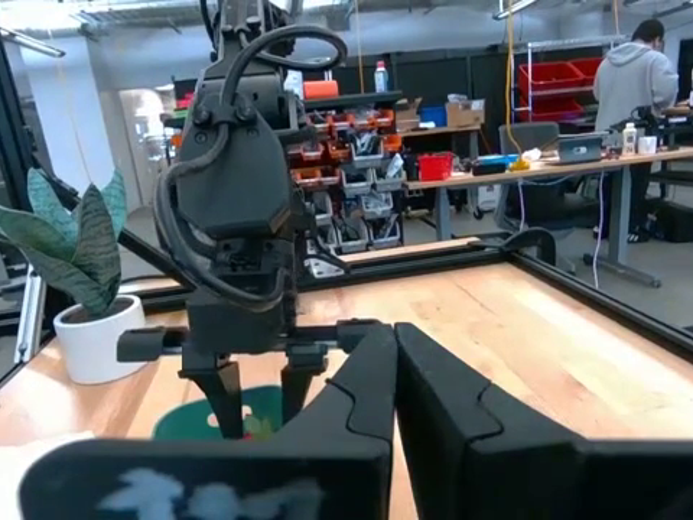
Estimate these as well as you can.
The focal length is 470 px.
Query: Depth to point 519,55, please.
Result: Around 4.86 m.
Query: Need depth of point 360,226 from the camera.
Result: It's about 2.54 m away.
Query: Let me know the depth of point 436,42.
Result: About 4.91 m from the camera.
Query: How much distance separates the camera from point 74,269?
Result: About 0.51 m.
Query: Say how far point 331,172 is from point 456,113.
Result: Approximately 2.17 m.
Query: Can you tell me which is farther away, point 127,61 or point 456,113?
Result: That's point 127,61.
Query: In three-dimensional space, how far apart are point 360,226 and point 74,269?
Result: Looks like 2.07 m.
